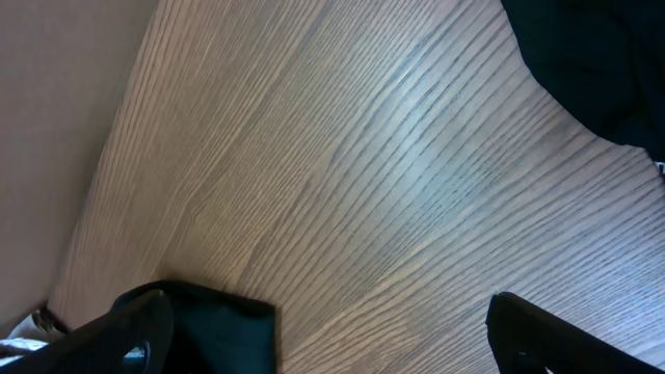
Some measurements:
(1) Tell me how to nudge the arm so it's aiming right at the dark fabric at (592,41). Roughly is fine.
Solution: 170mm right; 67mm up
(2) In the direction the gripper is pointing, how far off is the dark fabric at (592,41)? Roughly is fine.
Solution: approximately 165mm
